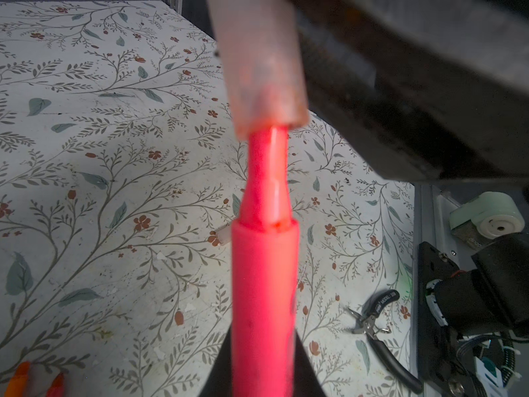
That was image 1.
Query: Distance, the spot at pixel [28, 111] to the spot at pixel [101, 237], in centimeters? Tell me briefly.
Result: Around 16.9 centimeters.
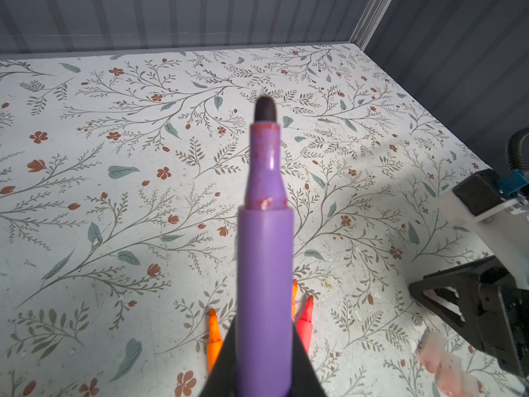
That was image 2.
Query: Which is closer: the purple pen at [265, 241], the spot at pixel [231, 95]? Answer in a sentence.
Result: The nearer one is the purple pen at [265, 241].
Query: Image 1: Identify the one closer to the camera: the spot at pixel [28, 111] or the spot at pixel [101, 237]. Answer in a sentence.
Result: It looks like the spot at pixel [101, 237] is nearer.
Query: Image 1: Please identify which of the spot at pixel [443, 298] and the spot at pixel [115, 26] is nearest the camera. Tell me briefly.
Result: Looks like the spot at pixel [443, 298].
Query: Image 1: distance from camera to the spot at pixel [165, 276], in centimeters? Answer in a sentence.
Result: I'd estimate 20.4 centimeters.
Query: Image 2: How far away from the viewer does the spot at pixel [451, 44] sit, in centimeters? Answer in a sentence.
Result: I'd estimate 51.7 centimeters.
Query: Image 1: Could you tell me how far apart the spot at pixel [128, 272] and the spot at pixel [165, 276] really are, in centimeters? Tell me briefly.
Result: approx 3.1 centimeters
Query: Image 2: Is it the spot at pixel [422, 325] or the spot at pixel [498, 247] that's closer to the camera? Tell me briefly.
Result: The spot at pixel [498, 247], it seems.
